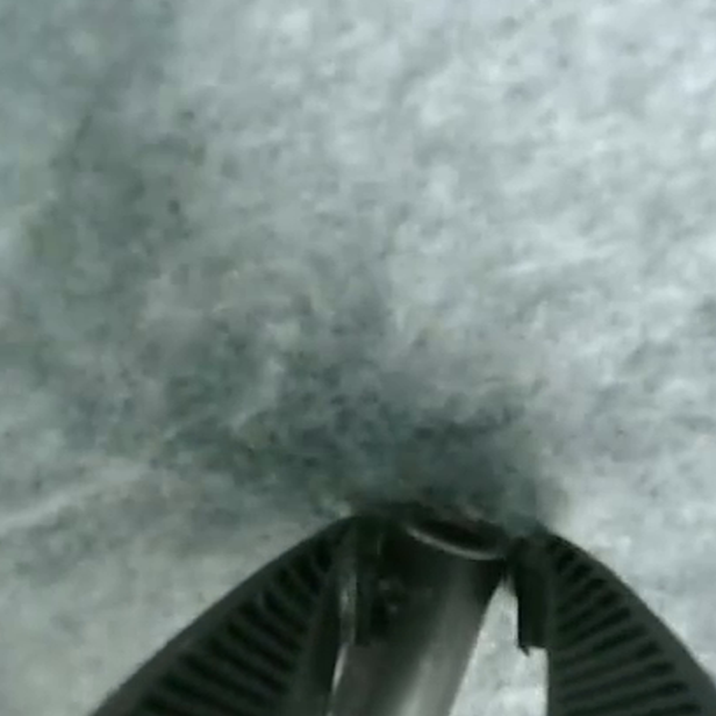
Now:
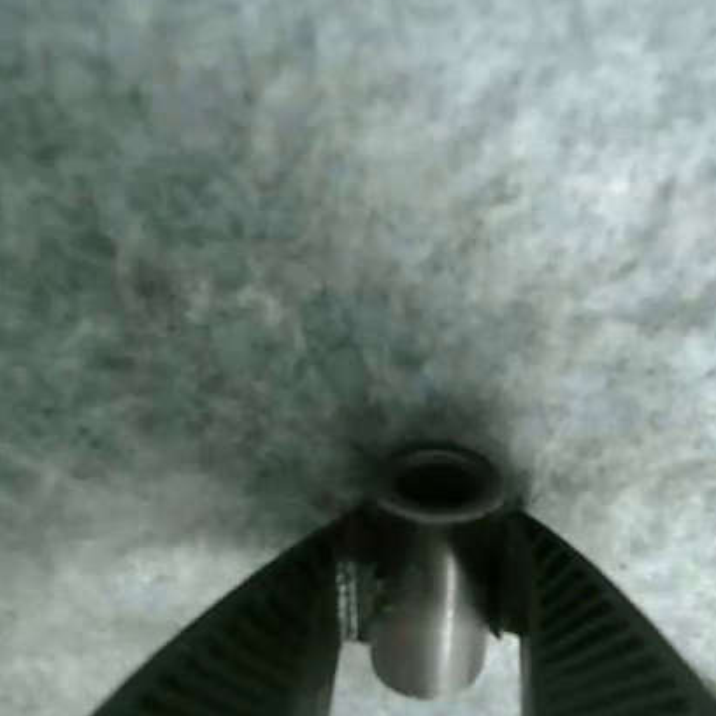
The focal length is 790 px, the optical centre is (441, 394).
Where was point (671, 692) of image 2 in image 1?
on the gripper
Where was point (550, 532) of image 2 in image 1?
on the gripper
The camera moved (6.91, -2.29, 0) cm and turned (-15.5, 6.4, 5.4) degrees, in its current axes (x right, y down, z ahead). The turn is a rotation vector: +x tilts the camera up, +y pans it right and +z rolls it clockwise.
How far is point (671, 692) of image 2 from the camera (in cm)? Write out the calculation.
Match in image 1: it moves with the camera, so can't triangulate
Depth by eye ≈ 8.8 cm
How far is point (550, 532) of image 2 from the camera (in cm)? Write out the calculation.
Match in image 1: it moves with the camera, so can't triangulate
Depth by eye ≈ 11.5 cm
